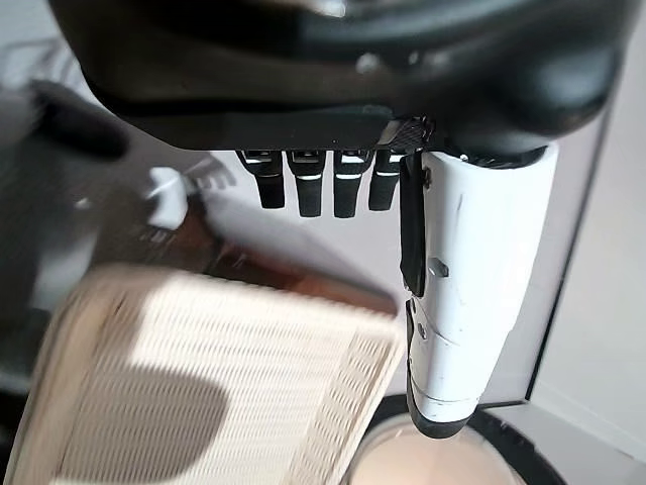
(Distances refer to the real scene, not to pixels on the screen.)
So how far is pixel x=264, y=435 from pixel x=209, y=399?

10.3cm.

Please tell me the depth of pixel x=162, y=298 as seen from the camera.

24.8cm.

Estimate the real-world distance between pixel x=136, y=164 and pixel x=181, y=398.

33.8cm.

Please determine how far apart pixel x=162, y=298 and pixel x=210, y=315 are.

4.6cm.

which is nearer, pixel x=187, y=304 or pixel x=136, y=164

Pixel x=187, y=304.

